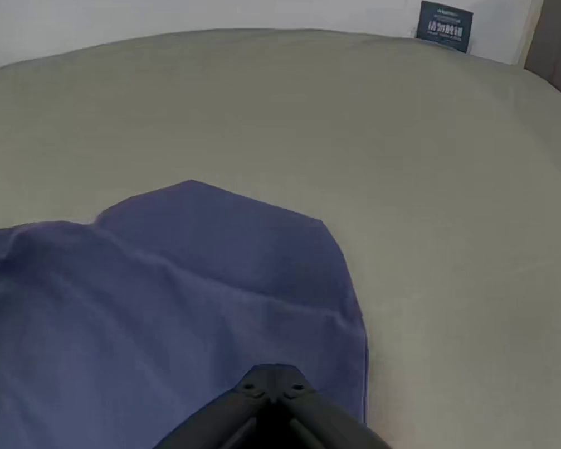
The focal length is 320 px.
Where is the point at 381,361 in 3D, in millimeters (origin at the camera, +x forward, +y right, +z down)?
(184, 65, 87)

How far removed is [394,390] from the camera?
0.172 m

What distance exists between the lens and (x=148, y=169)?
306 millimetres

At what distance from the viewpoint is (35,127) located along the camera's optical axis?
38.9cm

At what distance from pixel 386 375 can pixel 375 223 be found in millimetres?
127

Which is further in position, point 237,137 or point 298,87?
point 298,87

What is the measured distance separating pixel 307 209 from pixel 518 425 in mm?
239

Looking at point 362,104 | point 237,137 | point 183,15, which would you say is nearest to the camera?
point 237,137

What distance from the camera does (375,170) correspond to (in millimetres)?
309

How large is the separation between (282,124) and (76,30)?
2.987ft

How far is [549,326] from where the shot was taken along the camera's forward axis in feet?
0.626

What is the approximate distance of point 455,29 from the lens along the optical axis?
745 millimetres

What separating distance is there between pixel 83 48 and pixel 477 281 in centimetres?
111.6

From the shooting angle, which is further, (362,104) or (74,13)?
(74,13)

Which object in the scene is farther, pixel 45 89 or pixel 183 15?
pixel 183 15

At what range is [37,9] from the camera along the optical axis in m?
0.671

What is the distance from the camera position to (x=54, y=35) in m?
0.752

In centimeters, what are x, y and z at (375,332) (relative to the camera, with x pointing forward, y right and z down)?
(19.7, 6.3, 7.2)

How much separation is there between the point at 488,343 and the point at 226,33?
828 mm

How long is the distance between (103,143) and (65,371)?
28.1 cm

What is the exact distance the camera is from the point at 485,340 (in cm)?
19.0

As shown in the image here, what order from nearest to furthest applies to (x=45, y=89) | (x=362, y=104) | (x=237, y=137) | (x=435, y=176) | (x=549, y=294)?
1. (x=549, y=294)
2. (x=435, y=176)
3. (x=237, y=137)
4. (x=362, y=104)
5. (x=45, y=89)

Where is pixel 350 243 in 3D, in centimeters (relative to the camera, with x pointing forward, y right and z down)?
(24.6, 5.5, 1.5)
